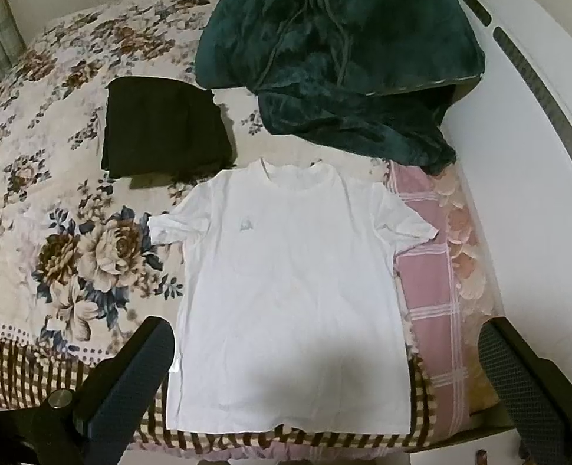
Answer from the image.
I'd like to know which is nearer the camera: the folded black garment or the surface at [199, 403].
The closer one is the surface at [199, 403].

